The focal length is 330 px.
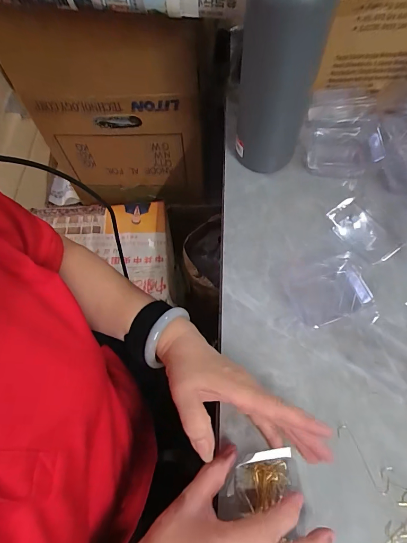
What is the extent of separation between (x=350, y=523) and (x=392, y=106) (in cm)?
47.8

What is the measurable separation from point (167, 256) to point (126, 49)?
15.27 inches

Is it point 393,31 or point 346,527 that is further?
point 393,31

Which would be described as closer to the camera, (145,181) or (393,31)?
(393,31)

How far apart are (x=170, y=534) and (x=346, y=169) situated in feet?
1.508

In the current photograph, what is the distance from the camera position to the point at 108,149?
69.5 cm

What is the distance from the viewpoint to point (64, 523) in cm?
23.3

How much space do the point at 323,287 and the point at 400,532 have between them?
23.4 cm

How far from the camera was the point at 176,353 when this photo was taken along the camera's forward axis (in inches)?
12.22

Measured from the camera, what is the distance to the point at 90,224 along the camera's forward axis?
77.1 cm

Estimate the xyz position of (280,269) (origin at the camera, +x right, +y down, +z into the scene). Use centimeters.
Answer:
(9.2, -0.2, 39.8)

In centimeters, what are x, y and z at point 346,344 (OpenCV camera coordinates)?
(15.6, 8.0, 36.0)

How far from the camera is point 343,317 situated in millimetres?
370

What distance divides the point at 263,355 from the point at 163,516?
17.2 cm

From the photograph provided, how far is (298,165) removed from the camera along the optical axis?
48.1 centimetres

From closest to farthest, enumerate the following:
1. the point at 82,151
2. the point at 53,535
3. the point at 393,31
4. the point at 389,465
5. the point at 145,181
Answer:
the point at 53,535 < the point at 389,465 < the point at 393,31 < the point at 82,151 < the point at 145,181

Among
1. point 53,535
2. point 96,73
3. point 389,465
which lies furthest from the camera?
point 96,73

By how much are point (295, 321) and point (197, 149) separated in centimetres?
44.9

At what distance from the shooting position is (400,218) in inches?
16.71

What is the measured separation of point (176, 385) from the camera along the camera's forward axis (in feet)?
0.916

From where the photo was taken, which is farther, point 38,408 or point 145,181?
point 145,181

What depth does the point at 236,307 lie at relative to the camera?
385mm

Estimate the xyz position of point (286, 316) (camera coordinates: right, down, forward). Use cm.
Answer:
(9.4, 5.1, 37.5)
